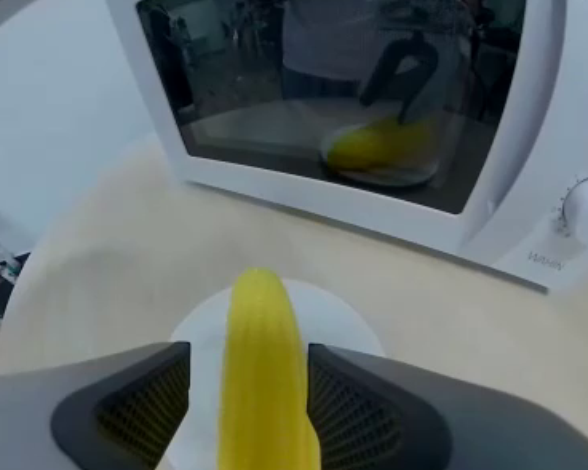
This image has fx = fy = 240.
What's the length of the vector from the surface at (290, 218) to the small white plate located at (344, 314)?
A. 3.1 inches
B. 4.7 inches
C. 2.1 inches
B
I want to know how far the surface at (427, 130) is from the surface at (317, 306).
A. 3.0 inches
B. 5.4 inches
B
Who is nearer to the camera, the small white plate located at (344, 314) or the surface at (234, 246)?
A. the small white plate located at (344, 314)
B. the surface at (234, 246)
A
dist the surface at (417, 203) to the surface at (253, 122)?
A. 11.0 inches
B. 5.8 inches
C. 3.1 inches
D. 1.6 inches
B
